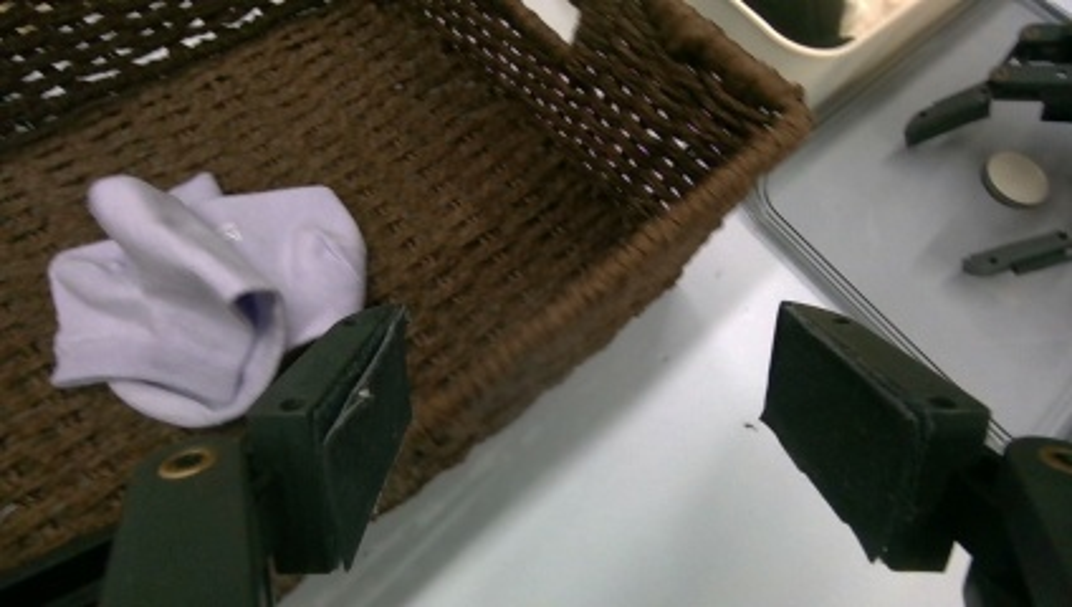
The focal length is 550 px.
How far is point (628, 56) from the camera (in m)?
0.197
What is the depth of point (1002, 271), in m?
0.272
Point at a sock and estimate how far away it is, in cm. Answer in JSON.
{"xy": [190, 287], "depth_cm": 20.0}
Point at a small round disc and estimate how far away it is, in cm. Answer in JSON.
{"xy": [1015, 180], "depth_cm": 31.0}
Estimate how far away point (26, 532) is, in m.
0.201
